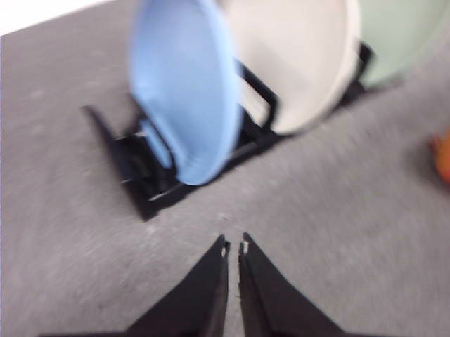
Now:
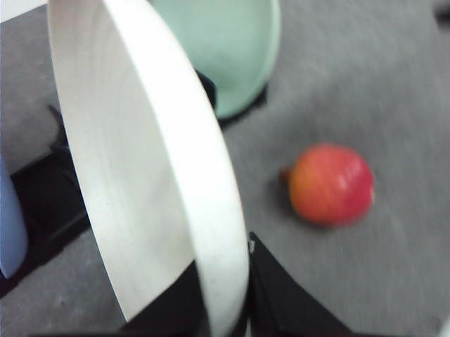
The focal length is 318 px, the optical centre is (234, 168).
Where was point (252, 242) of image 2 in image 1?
on the gripper
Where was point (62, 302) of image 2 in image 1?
[224, 218]
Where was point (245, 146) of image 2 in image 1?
[382, 117]
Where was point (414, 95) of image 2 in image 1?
out of view
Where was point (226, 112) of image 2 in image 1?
[374, 82]
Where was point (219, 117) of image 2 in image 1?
[364, 87]
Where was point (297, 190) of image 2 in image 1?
out of view
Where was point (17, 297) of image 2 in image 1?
[185, 207]
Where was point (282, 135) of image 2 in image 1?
[419, 113]
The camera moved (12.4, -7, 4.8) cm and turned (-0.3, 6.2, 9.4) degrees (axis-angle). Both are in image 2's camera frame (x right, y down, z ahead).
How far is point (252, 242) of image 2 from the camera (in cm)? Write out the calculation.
In image 1: it moves with the camera, so can't triangulate
Estimated depth ≈ 11.9 cm
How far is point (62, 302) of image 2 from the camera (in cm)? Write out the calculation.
In image 1: (224, 218)
Lens distortion: small
Corrected for the turn = (224, 218) rotated by (0.3, -6.2, -9.4) degrees = (198, 220)
Parallax in x = 198 − 62 = 136 px
Pixels from centre = 198 − 234 = -36 px
Depth = (focal length × move right − pixels from centre × move ahead) ÷ parallax = (318 × 12.4 − (-36) × 4.8) ÷ 136 = (3943.2 − (-172.8)) ÷ 136 = 4116 ÷ 136 = 30.3 cm
